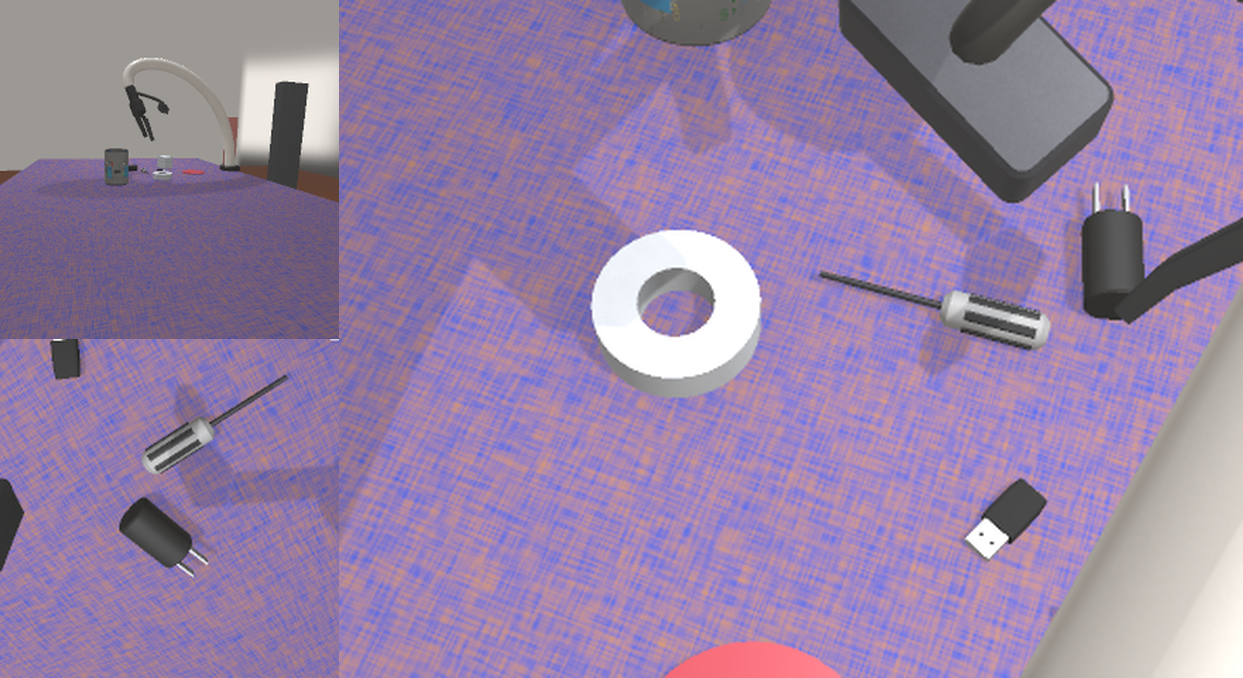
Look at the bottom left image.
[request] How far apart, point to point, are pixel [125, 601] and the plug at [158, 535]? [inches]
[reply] 3.0 in
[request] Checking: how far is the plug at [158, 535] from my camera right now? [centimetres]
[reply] 24.4 cm
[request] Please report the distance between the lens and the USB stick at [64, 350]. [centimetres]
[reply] 21.4 cm
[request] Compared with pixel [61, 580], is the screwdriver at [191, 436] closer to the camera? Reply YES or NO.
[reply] YES
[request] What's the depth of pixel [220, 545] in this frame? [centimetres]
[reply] 27.8 cm
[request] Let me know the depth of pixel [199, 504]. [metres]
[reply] 0.264 m
